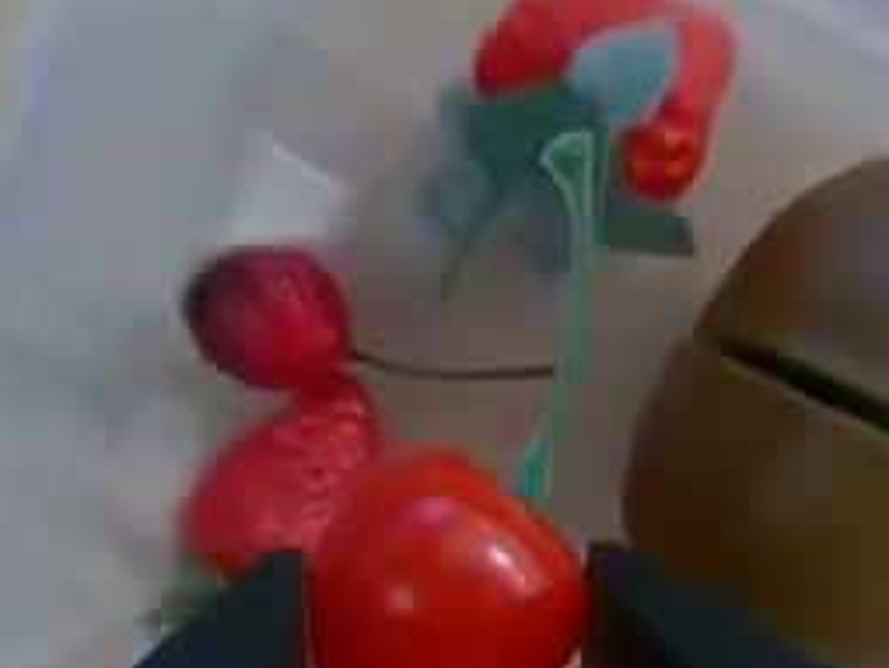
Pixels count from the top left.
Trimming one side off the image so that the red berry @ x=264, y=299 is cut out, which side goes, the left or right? Left
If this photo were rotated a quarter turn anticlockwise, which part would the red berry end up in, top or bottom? Bottom
